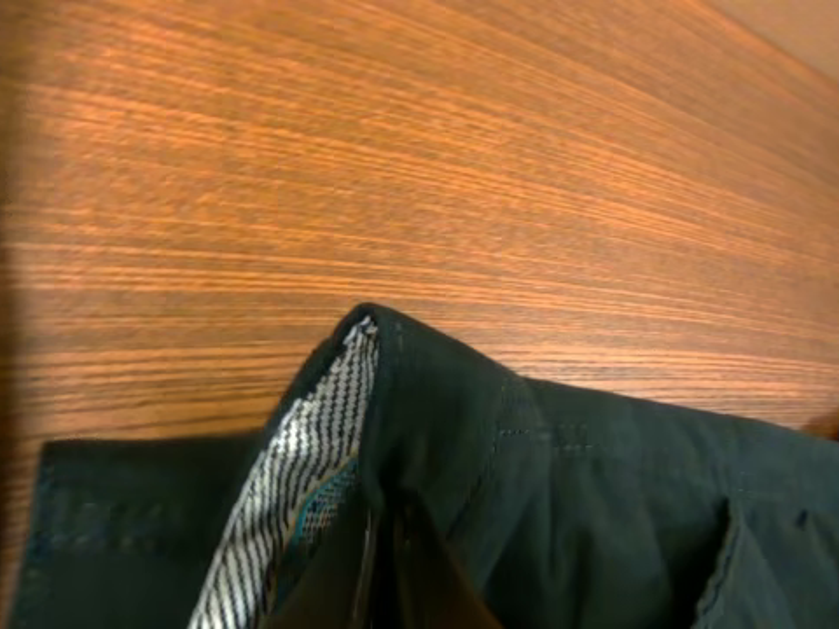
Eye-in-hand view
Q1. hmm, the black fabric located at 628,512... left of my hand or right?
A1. Right, that's it.

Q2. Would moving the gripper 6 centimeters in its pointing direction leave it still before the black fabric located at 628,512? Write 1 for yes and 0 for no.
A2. 1

